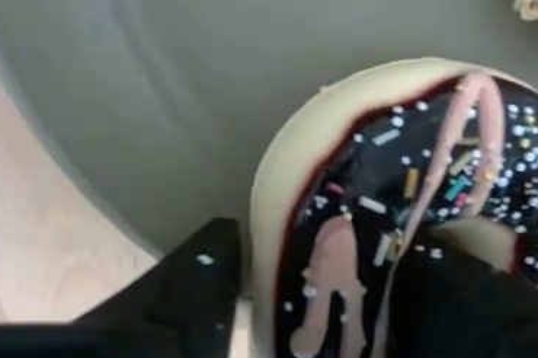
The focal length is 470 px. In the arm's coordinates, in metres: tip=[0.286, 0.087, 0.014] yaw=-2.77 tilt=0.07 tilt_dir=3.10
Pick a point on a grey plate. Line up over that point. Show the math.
Grey plate: pixel (166, 44)
Spot straight below the gripper: (307, 226)
Gap right in the image ≈ -0.030 m
Gap up in the image ≈ 0.041 m
Image right, in the arm's axes = (cos(yaw), sin(yaw)) = (cos(-2.77), sin(-2.77)) = (-0.932, -0.363)
Image up, in the arm's axes = (-sin(yaw), cos(yaw)) = (0.363, -0.932)
Move = gap right × image right + gap up × image up = -0.030 × (-0.932, -0.363) + 0.041 × (0.363, -0.932) = (0.043, -0.027) m
Goal = tip + move = (0.286, 0.087) + (0.043, -0.027) = (0.329, 0.060) m
Distance to move = √(0.043² + (-0.027)²) = 0.051 m
Lined up already (within 0.02 m)? 0.051 ≥ 0.02, so no
